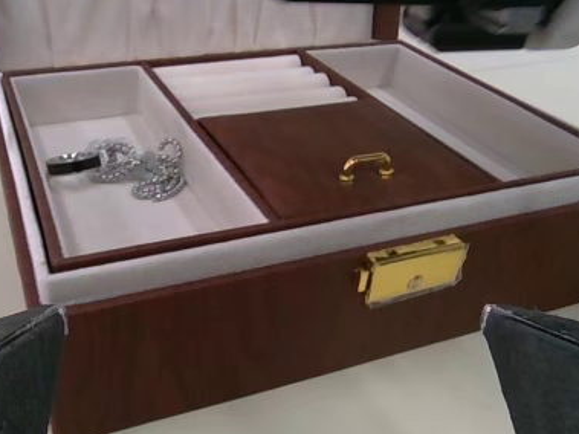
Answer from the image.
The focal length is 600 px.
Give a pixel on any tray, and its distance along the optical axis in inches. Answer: 307,159, 8 in
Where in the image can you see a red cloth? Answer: I don't see the red cloth anywhere in the frame.
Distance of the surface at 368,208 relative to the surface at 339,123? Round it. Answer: My estimate is 3 in.
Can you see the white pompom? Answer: nope
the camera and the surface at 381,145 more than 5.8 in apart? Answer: yep
